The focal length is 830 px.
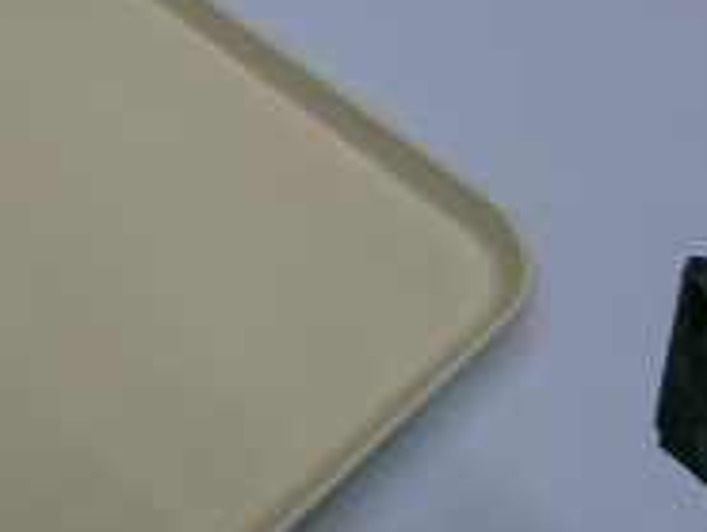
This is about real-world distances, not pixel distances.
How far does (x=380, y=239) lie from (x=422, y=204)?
0.073 feet

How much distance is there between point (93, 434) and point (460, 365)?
0.328 ft

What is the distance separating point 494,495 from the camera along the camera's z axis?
0.744 feet

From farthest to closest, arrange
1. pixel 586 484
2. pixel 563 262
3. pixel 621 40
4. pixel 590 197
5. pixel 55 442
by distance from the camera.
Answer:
pixel 621 40, pixel 590 197, pixel 563 262, pixel 586 484, pixel 55 442

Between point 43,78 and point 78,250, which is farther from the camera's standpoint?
point 43,78

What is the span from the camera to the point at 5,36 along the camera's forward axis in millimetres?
296

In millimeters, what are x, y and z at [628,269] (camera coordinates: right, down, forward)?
(86, 1, 287)

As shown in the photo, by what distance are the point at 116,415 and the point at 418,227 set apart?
11.6 cm

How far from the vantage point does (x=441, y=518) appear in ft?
0.719

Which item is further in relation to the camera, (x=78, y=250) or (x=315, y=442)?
(x=78, y=250)

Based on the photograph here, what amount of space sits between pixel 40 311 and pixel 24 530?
0.063 m

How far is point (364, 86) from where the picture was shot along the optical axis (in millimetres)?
321

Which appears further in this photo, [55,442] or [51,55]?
[51,55]

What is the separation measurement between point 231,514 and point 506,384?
89 mm

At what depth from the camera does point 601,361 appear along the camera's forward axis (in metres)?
0.261

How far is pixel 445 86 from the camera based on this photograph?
33.0 cm

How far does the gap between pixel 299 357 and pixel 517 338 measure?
0.067m

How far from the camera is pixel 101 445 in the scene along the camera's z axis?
0.208 meters

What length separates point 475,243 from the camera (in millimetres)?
276

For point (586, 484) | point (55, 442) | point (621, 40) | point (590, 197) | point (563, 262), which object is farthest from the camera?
point (621, 40)

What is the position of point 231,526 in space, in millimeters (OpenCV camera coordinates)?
(-30, 63, 203)

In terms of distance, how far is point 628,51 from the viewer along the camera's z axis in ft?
1.199

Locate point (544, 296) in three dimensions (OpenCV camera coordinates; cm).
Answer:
(5.7, 0.9, 27.2)
